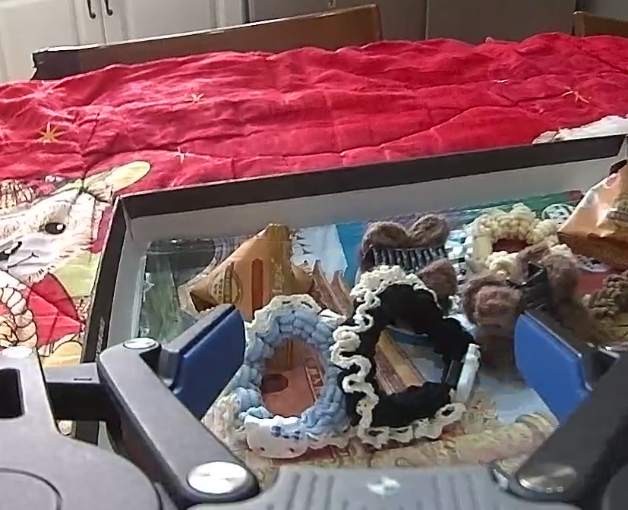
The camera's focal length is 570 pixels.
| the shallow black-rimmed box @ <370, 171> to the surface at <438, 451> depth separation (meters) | 0.107 |
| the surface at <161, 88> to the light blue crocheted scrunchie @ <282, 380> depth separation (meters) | 0.266 |
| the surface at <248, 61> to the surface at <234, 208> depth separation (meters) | 0.216 |
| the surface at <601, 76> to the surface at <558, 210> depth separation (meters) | 0.186 |
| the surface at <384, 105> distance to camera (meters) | 0.451 |
